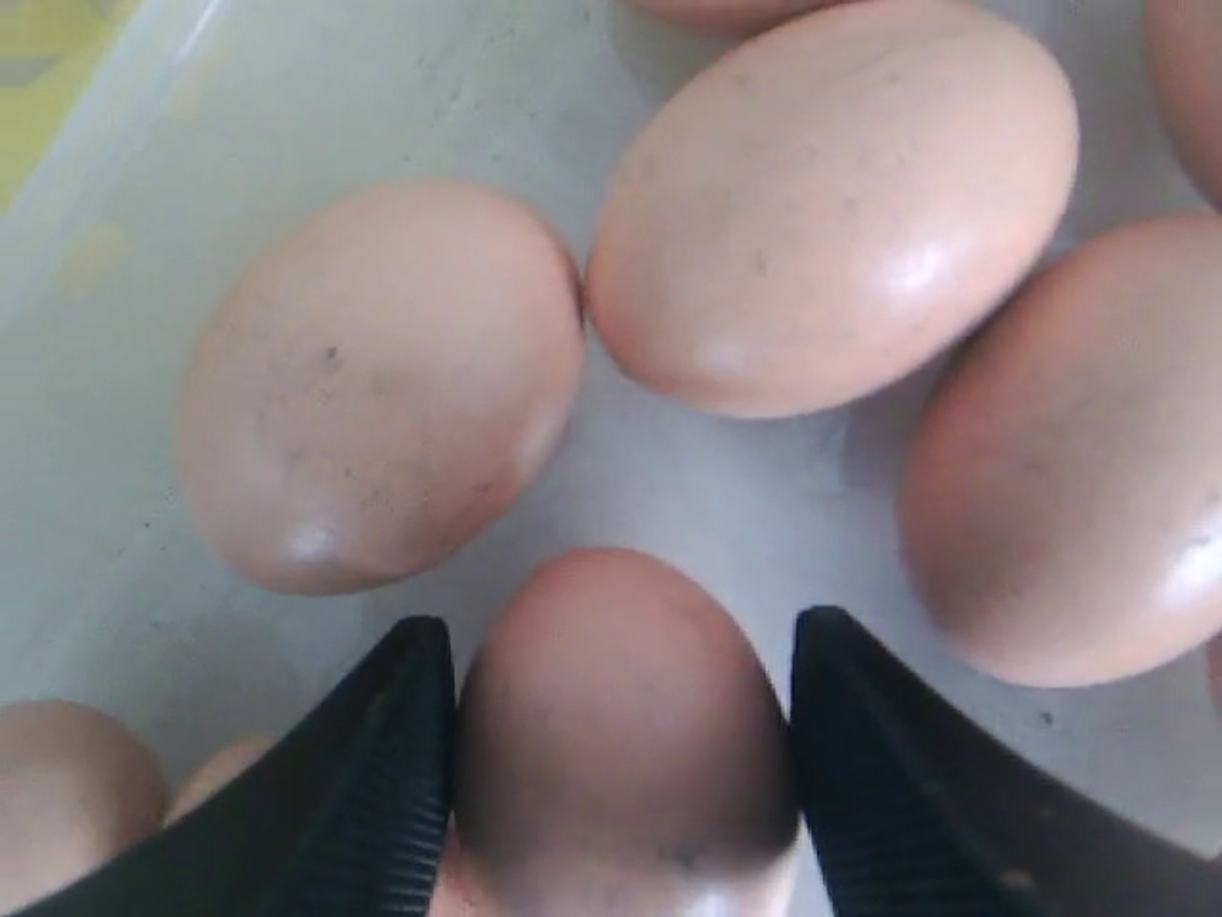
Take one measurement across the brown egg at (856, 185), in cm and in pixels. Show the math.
Actual size ~ 5.6 cm
Opposite edges: (618, 359), (1042, 50)
Size in pixels = sqrt((1042 - 618)**2 + (359 - 50)**2) = 525 px
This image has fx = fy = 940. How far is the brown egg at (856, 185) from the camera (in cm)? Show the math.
Depth = focal length * actual size / size in pixels = 940 * 5.6 / 525 = 10.0 cm
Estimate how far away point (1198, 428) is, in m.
0.094
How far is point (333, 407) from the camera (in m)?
0.101
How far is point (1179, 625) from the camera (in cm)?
9.9
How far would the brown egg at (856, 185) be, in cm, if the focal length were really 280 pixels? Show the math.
Depth = focal length * actual size / size in pixels = 280 * 5.6 / 525 = 3.0 cm
